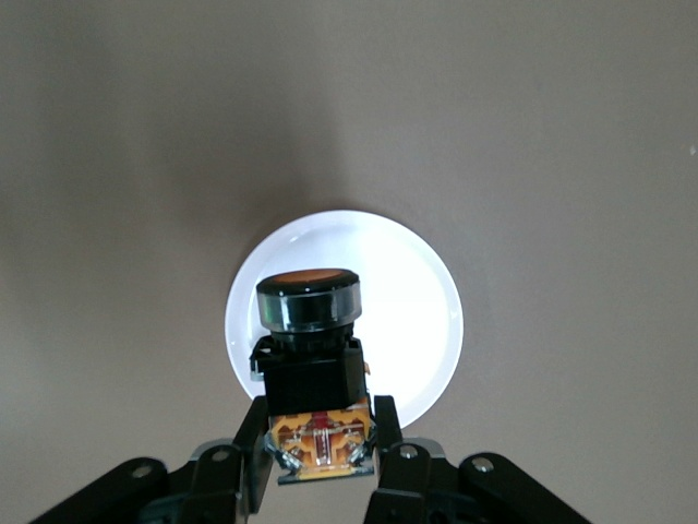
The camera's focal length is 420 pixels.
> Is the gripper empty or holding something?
Holding something
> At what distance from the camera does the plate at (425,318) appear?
The plate at (425,318) sits about 336 millimeters away.
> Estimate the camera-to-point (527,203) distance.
Roughly 332 millimeters from the viewpoint.
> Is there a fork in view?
No, there is no fork in view.
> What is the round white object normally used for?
Serving food
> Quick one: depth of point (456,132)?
I'd say 326 millimeters.
